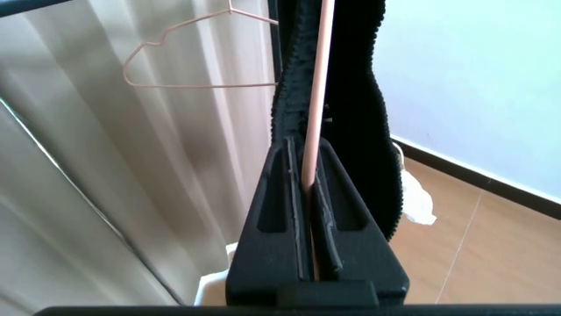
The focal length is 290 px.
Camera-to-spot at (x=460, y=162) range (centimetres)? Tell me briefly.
Somewhere near 155 centimeters.
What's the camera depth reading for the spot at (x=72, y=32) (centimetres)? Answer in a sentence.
It's 53 centimeters away.
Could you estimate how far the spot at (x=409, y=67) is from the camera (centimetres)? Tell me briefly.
Around 145 centimeters.
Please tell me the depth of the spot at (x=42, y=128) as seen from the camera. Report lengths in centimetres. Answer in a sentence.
It's 57 centimeters away.
